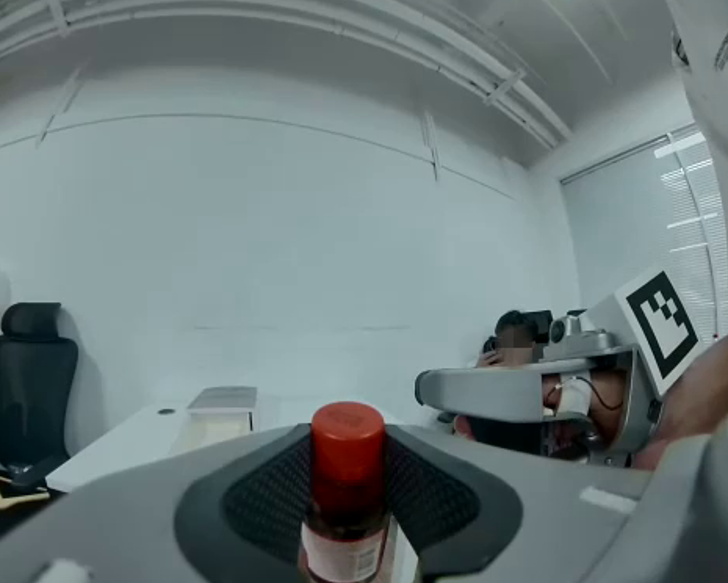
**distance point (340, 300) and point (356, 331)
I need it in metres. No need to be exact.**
0.17 metres

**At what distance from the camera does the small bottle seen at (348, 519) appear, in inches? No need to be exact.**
3 inches

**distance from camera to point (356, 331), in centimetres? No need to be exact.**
110 centimetres

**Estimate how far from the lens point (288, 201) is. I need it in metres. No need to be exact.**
1.08 metres

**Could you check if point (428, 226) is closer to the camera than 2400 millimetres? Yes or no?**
yes

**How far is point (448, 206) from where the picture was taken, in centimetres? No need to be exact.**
154 centimetres

